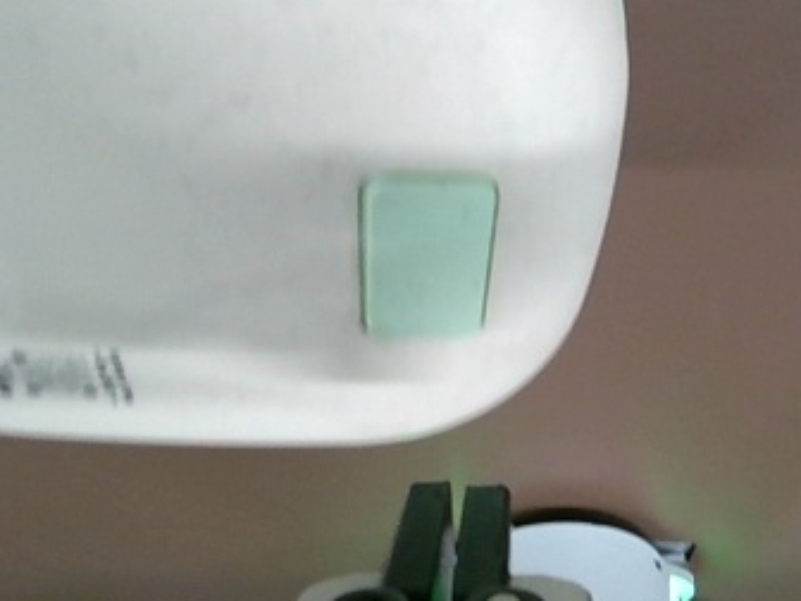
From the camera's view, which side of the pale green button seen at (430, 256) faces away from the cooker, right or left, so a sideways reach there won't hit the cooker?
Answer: Right.
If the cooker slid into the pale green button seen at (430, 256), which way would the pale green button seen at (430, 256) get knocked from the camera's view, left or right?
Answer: Right.
